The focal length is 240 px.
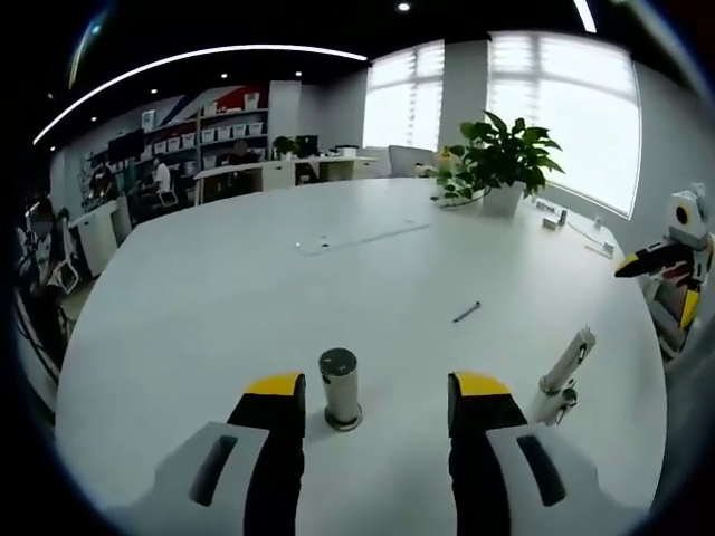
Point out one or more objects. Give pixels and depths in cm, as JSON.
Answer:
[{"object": "loose cotter pin", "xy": [468, 312], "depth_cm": 25.1}, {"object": "bare pin", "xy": [337, 386], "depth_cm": 11.1}]

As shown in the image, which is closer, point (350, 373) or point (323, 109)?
point (350, 373)

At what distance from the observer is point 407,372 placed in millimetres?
182

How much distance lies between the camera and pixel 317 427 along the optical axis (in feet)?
0.439

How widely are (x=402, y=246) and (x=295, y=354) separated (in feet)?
0.883

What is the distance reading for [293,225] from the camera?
466 mm

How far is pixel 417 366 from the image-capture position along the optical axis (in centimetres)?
18.7

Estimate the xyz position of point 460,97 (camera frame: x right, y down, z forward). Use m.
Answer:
(1.043, -2.096, 2.128)

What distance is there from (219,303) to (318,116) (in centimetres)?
580.6

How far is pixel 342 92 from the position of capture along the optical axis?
155.73 inches

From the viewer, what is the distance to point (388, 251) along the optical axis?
37.7 centimetres

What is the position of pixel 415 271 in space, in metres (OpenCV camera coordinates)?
(0.057, -0.001, 0.326)

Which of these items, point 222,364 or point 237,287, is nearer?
point 222,364

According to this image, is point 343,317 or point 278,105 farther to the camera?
point 278,105

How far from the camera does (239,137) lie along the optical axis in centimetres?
366.1

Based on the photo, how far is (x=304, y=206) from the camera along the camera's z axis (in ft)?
1.997

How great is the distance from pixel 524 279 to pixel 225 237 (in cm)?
55.3

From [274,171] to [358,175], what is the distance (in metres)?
1.140
